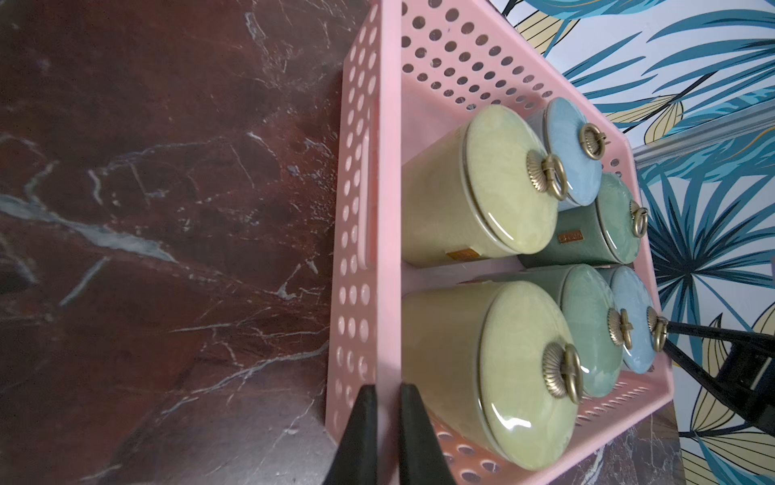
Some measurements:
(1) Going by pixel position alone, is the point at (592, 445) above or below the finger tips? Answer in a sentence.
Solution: The point at (592, 445) appears below the finger tips in the shot.
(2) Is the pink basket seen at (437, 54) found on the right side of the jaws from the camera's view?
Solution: yes
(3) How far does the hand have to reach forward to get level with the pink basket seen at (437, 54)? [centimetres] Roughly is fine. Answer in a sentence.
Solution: I'd say 17 centimetres.
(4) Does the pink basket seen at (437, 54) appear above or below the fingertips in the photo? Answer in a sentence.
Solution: In the photo, the pink basket seen at (437, 54) is above the fingertips.
